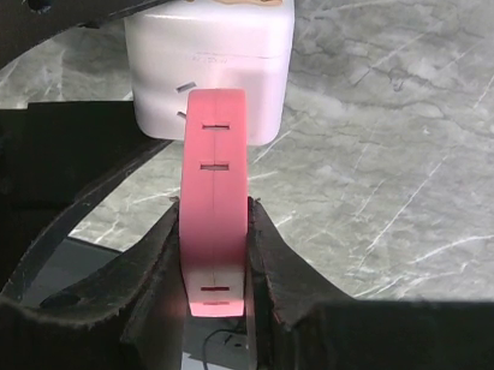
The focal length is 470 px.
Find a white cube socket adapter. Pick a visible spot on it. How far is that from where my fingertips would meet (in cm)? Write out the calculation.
Where the fingertips would meet: at (216, 210), depth ≈ 14.9 cm
White cube socket adapter: at (222, 36), depth ≈ 15.3 cm
Forward = object depth − fingertip depth = 15.3 − 14.9 = 0.4 cm
Right of the fingertips ≈ 0.2 cm
Down from the fingertips ≈ -5.5 cm
Straight-line distance = √(forward² + right² + down²) = √(0.4² + 0.2² + (-5.5)²) = 5.5 cm
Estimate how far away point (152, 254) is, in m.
0.097
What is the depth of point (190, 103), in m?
0.131
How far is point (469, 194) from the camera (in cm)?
27.3
